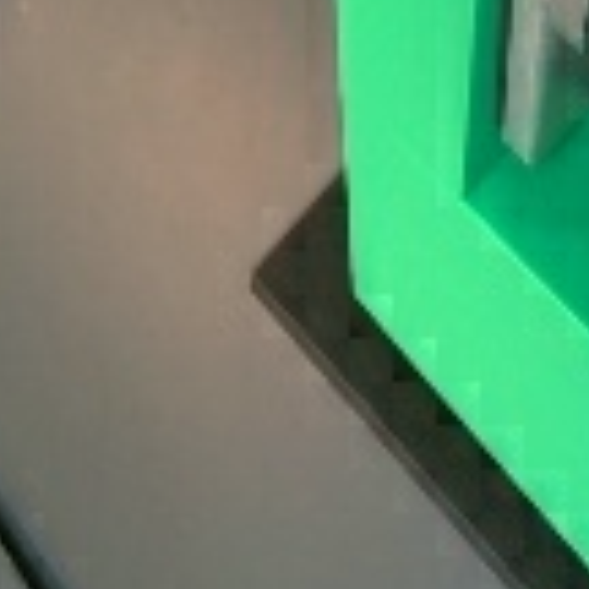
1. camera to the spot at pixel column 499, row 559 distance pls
approx. 0.185 meters
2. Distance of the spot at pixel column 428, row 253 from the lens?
approx. 0.154 meters
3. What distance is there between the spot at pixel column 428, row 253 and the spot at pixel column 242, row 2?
approx. 0.115 meters
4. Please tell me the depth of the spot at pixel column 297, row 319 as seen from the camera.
approx. 0.206 meters
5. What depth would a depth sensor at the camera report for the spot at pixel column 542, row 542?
approx. 0.186 meters
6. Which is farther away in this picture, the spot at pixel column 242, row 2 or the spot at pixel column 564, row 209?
the spot at pixel column 242, row 2
